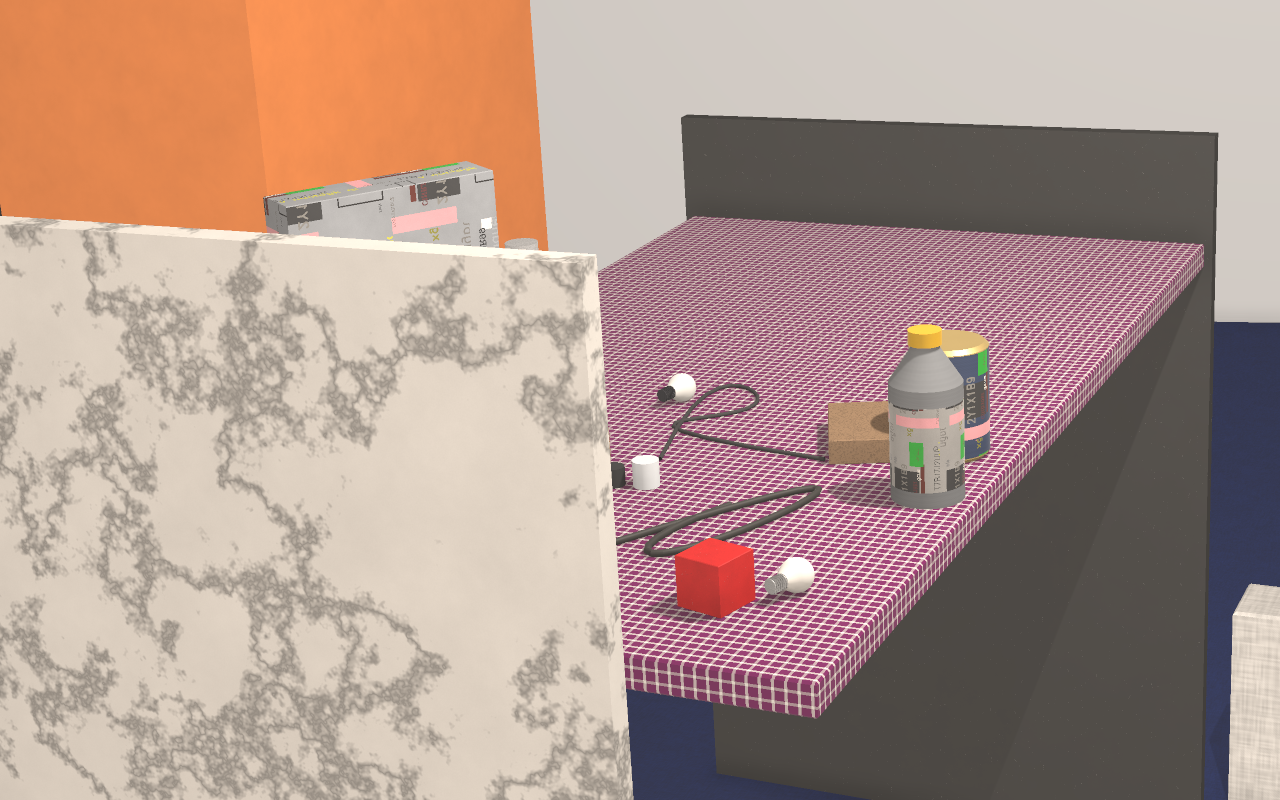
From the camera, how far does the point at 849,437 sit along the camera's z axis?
6.883 feet

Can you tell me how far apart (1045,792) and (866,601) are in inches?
55.43

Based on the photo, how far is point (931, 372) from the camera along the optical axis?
1949 millimetres

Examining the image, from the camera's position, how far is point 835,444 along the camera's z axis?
2.09 m

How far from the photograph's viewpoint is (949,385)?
1950mm

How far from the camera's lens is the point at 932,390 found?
6.381 ft

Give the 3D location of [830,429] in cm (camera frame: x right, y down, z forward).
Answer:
(18.0, 2.8, 212.2)

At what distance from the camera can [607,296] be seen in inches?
106.31

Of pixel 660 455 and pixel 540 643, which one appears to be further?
pixel 660 455

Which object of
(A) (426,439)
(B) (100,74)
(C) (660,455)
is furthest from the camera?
(B) (100,74)

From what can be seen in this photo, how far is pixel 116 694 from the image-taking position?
1.50 meters

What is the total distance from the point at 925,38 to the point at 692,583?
3685 mm

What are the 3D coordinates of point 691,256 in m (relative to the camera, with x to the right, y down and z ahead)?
(0.065, -0.182, 2.855)

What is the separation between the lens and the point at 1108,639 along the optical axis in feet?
9.79

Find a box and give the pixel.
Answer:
[858,432]

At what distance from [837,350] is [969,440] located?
0.39 metres

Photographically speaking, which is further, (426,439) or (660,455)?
(660,455)

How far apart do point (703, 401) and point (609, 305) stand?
1.287ft

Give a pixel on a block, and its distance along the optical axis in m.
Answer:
[715, 577], 1.773 m
